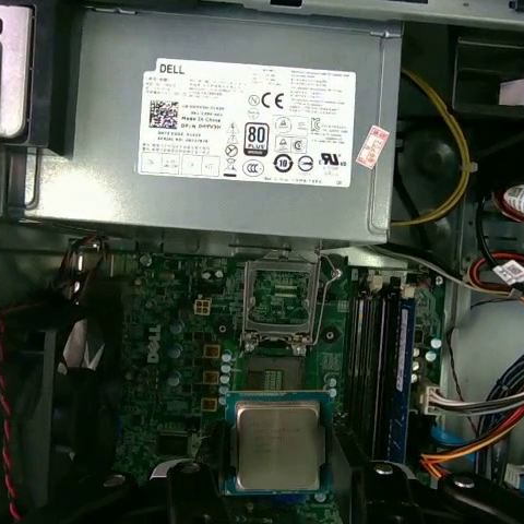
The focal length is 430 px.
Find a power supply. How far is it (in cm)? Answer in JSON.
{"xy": [233, 209], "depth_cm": 15.8}
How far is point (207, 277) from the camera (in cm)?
29.7
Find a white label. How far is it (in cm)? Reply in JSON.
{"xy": [248, 121], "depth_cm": 15.7}
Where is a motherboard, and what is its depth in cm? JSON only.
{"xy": [178, 329], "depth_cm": 29.4}
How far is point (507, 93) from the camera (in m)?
0.165
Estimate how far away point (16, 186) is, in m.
0.152
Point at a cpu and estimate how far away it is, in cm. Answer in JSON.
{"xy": [277, 442], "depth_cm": 15.1}
